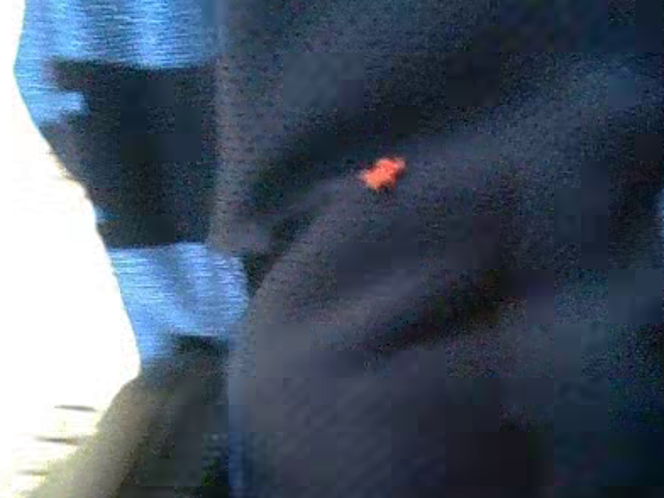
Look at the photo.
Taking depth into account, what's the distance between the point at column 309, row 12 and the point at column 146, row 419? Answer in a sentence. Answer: The Euclidean distance from the point at column 309, row 12 to the point at column 146, row 419 measures 5.0 cm.
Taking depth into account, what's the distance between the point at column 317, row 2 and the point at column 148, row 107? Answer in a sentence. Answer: The Euclidean distance from the point at column 317, row 2 to the point at column 148, row 107 measures 2.8 cm.
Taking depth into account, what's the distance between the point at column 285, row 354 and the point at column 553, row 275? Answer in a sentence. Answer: The Euclidean distance from the point at column 285, row 354 to the point at column 553, row 275 measures 3.1 cm.
